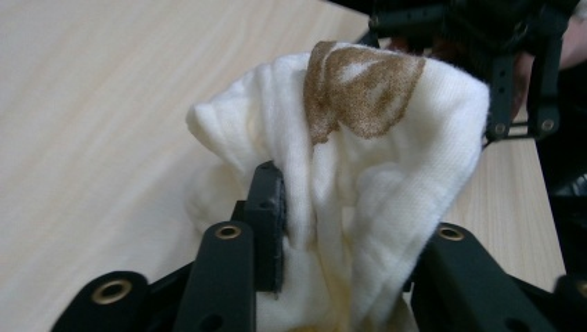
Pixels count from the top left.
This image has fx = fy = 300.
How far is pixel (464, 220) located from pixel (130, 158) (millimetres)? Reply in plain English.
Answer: Close to 210 mm.
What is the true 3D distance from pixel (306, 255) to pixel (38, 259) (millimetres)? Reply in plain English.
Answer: About 134 mm apart.
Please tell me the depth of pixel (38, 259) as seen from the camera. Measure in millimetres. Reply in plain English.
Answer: The camera is 138 mm from pixel (38, 259).
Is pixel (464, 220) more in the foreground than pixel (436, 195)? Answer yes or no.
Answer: no
